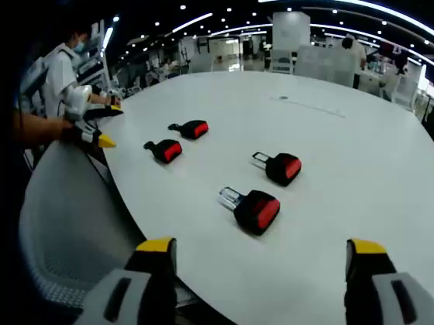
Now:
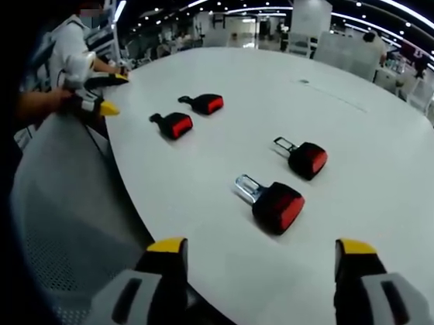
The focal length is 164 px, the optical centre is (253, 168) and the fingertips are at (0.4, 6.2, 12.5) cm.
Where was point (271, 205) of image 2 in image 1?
[249, 209]
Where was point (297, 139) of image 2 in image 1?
[274, 151]
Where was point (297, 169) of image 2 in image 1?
[273, 178]
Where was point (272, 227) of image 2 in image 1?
[251, 228]
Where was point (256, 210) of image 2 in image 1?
[237, 215]
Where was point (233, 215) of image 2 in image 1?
[217, 221]
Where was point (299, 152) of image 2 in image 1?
[274, 163]
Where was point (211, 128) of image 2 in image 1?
[199, 151]
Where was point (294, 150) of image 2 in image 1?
[270, 161]
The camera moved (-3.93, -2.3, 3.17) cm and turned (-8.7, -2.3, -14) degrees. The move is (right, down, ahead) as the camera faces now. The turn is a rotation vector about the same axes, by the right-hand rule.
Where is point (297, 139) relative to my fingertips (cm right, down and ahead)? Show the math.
Match in image 1: (274, 151)
Lens distortion: too large to triangulate
Estimated depth ≈ 28.6 cm
Right of the camera ≈ 7.9 cm
Down from the camera ≈ -5.3 cm
From the fingertips = (right, down, depth) − fingertips = (7.9, -5.3, 28.6) − (0.4, 6.2, 12.5) = (7.5, -11.5, 16.1) cm
Between the fingers? no
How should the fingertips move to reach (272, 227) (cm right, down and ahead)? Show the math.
Match in image 1: (251, 228)
Lens distortion: small
With the camera's turn undone = (251, 228) rotated by (8.7, 2.3, 14) degrees = (247, 200)
Shift in y = 200 − 227 = -27 px
Pixels from centre = 200 − 168 = 32 px
Depth = (focal length × move down − pixels from centre × move ahead) / shift = (164 × (-2.3) − 32 × 3.17) / (-27) = (-377.2 − 101.44) / (-27) = -478.64 / (-27) = 17.7 cm
Right of the camera ≈ 2.2 cm
Down from the camera ≈ 6.6 cm
From the fingertips = (right, down, depth) − fingertips = (2.2, 6.6, 17.7) − (0.4, 6.2, 12.5) = (1.8, 0.4, 5.2) cm
Between the fingers? no
